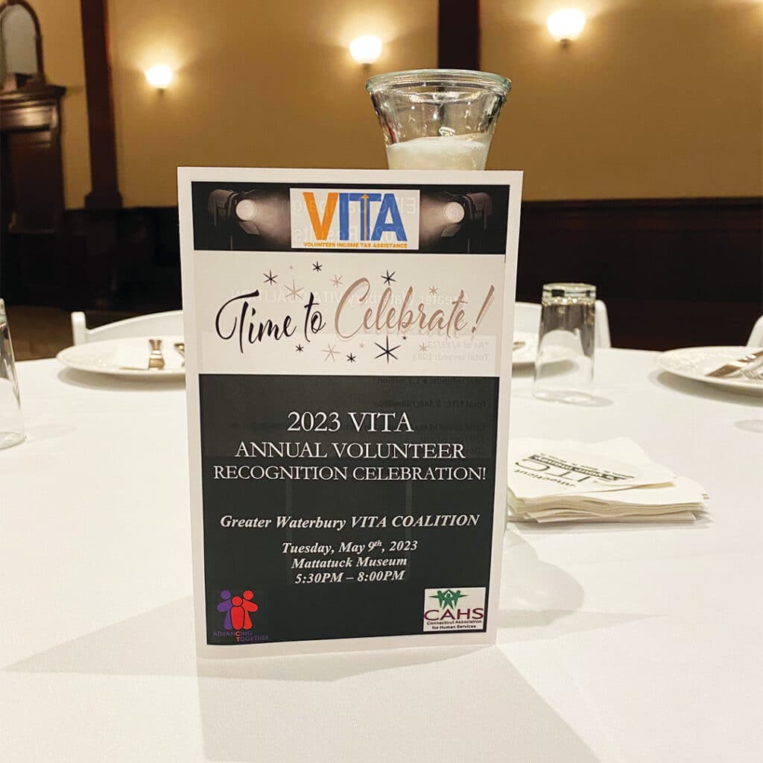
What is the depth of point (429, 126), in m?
0.459
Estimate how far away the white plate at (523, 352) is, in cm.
120.0
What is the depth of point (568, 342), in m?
1.006
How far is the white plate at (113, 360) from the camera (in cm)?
110.0
